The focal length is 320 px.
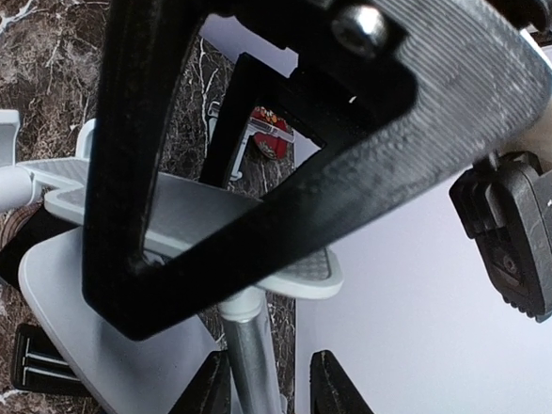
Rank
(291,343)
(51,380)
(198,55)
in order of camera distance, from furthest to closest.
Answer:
(291,343)
(198,55)
(51,380)

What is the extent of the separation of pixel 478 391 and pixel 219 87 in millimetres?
777

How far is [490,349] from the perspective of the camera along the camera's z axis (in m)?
0.475

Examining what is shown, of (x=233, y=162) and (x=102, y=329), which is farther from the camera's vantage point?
(x=233, y=162)

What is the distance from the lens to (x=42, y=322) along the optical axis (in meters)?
0.062

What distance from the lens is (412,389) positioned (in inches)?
20.86

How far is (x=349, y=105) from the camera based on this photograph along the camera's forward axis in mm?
116

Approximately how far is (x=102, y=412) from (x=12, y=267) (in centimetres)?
20.0

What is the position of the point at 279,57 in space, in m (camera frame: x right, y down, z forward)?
(0.010, -0.349, 0.702)

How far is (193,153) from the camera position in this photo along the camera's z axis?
50.6cm

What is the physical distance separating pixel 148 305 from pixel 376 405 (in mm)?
676

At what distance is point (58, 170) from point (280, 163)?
67.8 cm

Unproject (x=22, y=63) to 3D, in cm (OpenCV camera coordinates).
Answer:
(-29.5, -16.6, 26.7)

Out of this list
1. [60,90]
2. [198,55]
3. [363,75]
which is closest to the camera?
[363,75]

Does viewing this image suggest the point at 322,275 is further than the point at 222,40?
No

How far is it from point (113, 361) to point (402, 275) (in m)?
0.626

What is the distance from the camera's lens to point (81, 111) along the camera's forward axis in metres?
0.339

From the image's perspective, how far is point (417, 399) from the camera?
51.7cm

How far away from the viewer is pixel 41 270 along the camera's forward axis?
67mm

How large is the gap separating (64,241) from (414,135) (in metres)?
0.088

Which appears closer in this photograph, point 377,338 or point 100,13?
point 100,13

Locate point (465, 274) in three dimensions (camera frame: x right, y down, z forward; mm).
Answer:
(370, 132, 545)

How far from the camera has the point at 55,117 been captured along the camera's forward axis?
30.6cm
